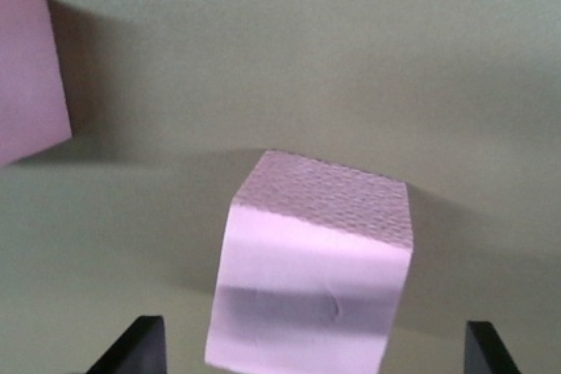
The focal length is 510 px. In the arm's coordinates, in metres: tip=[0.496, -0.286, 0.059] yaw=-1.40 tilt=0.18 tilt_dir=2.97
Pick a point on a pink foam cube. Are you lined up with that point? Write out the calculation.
Pink foam cube: at (312, 291)
Going straight down, the gripper lands at: (317, 340)
Gap right in the picture: about -0.001 m
Gap up in the picture: about 0.018 m
Picture right, in the arm's axes = (cos(yaw), sin(yaw)) = (cos(-1.40), sin(-1.40)) = (0.170, -0.985)
Picture up, in the arm's axes = (-sin(yaw), cos(yaw)) = (0.985, 0.170)
Move = gap right * picture right + gap up * picture up = -0.001 * (0.170, -0.985) + 0.018 * (0.985, 0.170) = (0.018, 0.004) m
Target = tip + move = (0.496, -0.286) + (0.018, 0.004) = (0.514, -0.282) m
Length of the move = sqrt(0.018^2 + 0.004^2) = 0.018 m
Lined up (within 0.02 m)? 0.018 < 0.02, so yes
